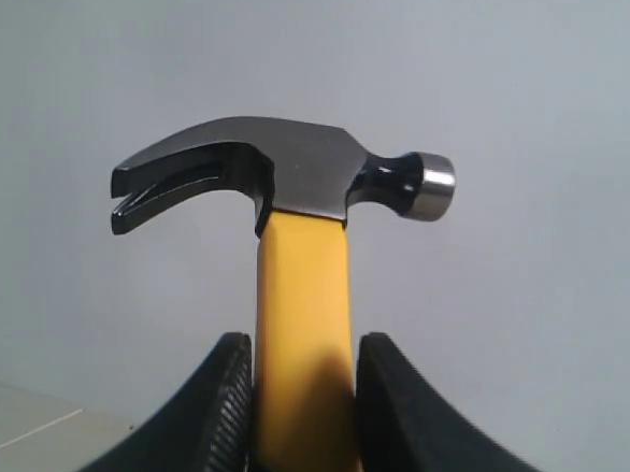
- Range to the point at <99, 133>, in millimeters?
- Estimated at 698 millimeters.
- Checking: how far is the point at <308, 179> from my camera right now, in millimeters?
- Roughly 146 millimeters from the viewpoint.
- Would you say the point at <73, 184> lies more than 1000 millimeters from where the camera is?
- No.
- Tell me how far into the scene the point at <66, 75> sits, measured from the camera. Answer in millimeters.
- Somewhere near 703 millimeters.
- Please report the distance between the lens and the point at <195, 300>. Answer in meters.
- 0.691 meters from the camera.
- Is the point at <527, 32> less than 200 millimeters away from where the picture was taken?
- No.
